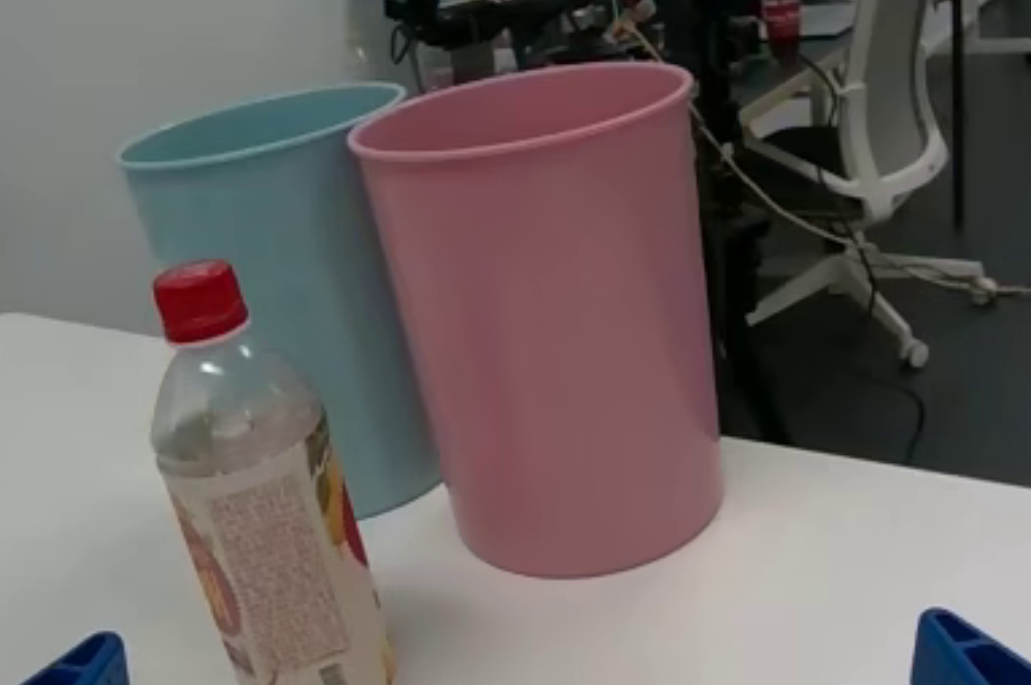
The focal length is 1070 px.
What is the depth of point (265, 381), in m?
0.399
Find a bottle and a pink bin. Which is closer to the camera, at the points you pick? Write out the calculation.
Bottle: pixel (271, 521), depth ≈ 40.4 cm
Pink bin: pixel (543, 311), depth ≈ 46.4 cm
Compare the depths: 40.4 < 46.4
Answer: bottle
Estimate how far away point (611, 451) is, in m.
0.497
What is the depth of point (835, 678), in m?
0.436
